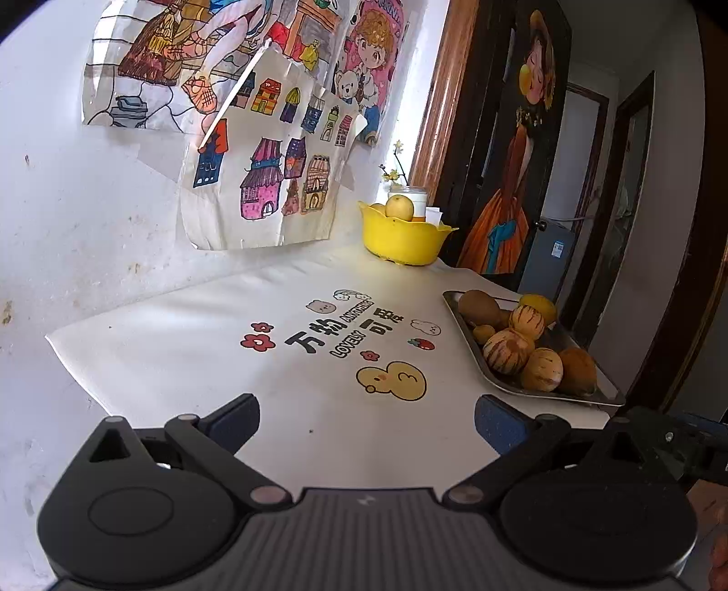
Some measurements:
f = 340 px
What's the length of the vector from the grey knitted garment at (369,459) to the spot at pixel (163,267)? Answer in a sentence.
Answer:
This image doesn't seem to have a grey knitted garment in it.
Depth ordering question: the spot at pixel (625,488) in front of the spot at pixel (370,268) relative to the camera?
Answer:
yes
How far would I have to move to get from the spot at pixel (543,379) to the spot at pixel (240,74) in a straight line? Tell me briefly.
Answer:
Estimated: 46.1 centimeters.
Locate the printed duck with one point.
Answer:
(391,379)
